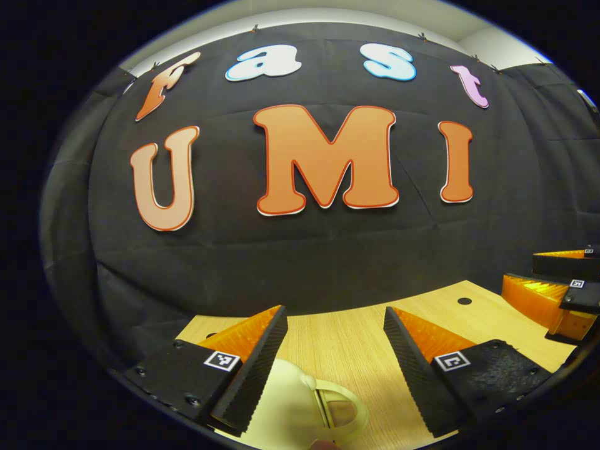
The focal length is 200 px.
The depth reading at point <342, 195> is 526 millimeters.
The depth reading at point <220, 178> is 508 millimeters.
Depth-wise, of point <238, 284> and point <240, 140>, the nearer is point <240, 140>.
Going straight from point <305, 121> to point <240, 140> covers 181 millimeters.
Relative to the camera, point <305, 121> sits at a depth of 471 millimeters.
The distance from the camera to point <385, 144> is 486 millimeters.
